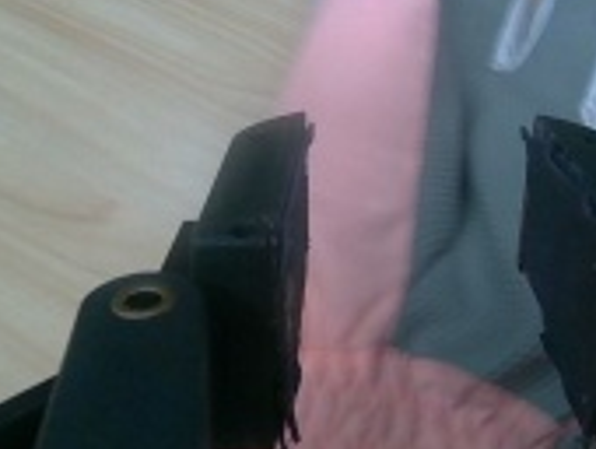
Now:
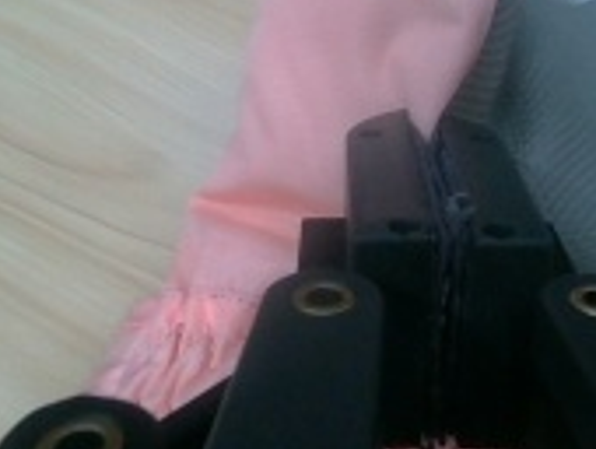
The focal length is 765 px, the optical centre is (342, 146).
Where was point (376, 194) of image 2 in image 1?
moved
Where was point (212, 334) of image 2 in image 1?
hidden
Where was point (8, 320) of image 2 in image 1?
out of view
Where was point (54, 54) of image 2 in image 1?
[30, 111]
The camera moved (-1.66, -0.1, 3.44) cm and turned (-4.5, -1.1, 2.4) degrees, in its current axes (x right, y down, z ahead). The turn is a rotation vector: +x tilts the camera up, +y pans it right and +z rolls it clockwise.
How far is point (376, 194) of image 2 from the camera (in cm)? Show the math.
Same point in image 1: it moved, so can't triangulate
Depth by eye ≈ 8.6 cm
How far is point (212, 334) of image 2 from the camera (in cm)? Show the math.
Same point in image 1: hidden, so can't triangulate
Depth by eye ≈ 13.6 cm
